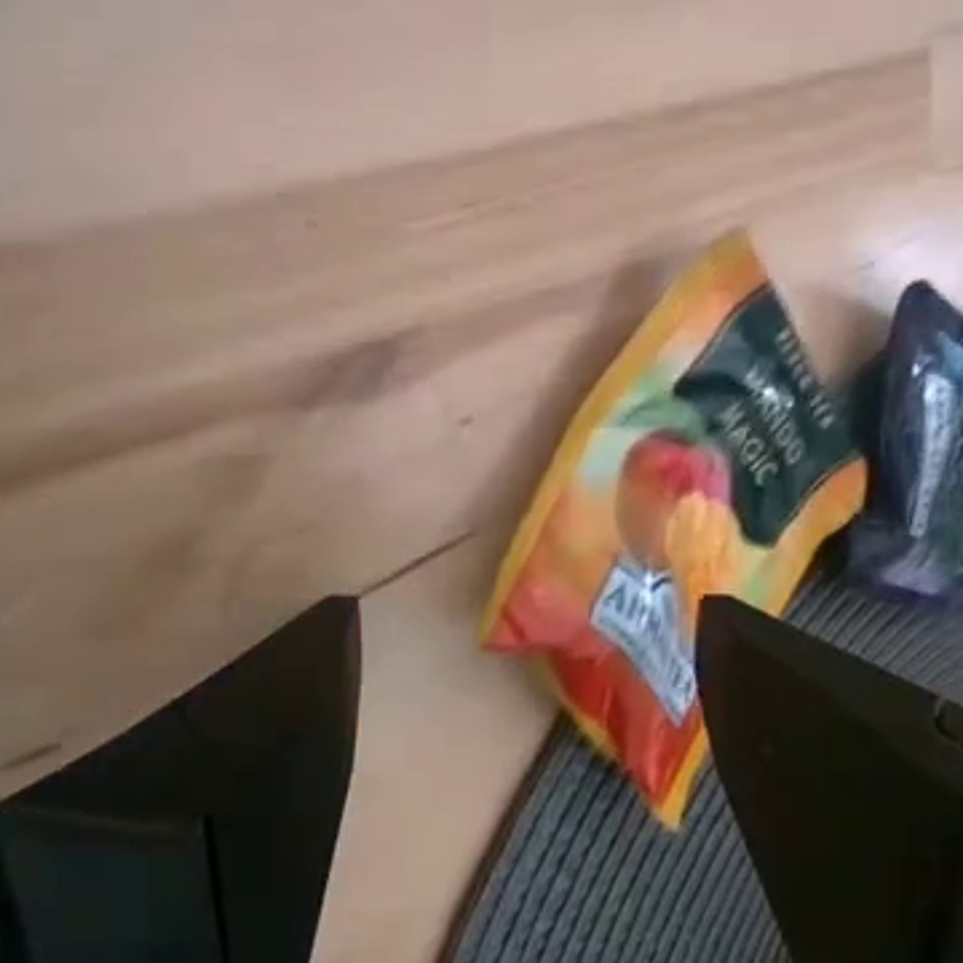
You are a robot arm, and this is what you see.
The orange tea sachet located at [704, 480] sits 4.8 centimeters from the gripper's fingertips.
